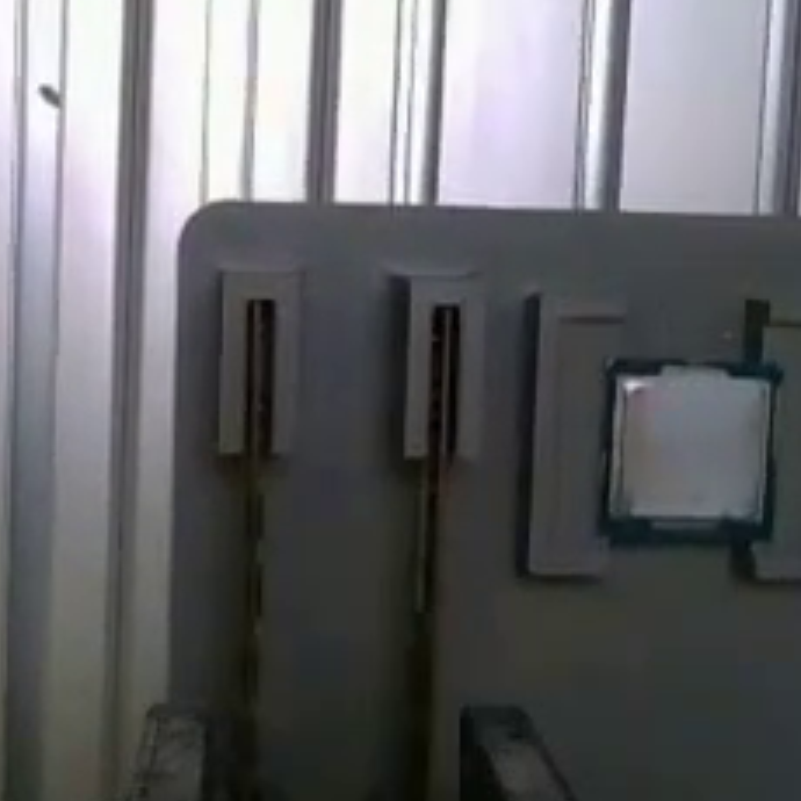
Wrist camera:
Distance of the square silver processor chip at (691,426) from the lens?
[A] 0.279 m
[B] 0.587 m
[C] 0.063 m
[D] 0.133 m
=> [A] 0.279 m
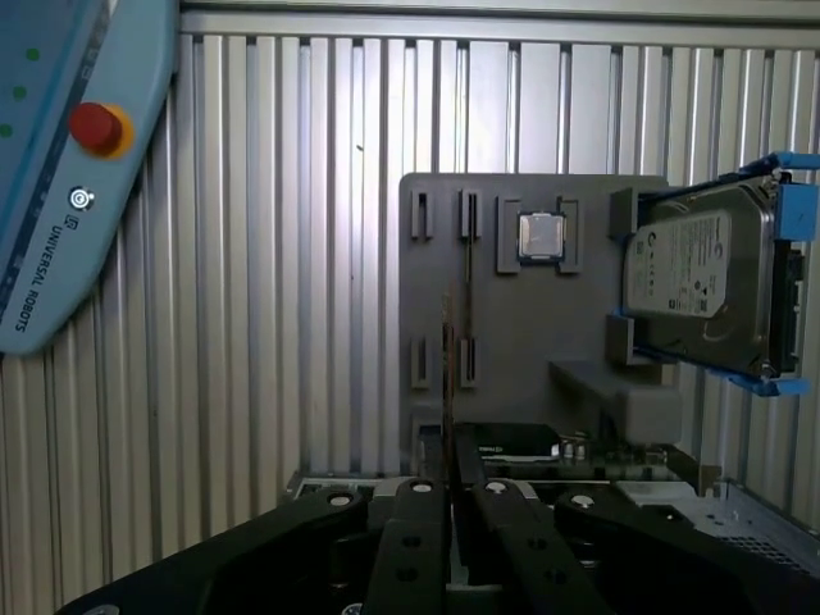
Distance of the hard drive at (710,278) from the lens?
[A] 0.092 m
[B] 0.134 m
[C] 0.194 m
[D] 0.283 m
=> [D] 0.283 m
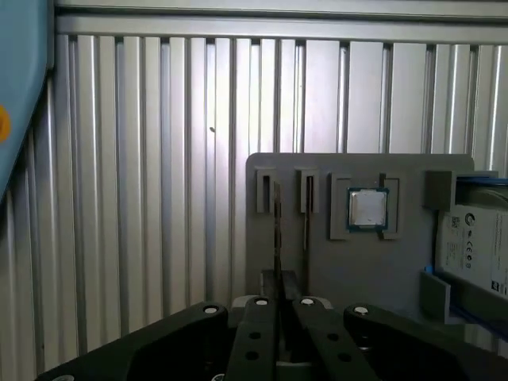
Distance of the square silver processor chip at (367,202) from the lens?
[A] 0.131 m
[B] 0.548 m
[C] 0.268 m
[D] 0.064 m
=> [C] 0.268 m
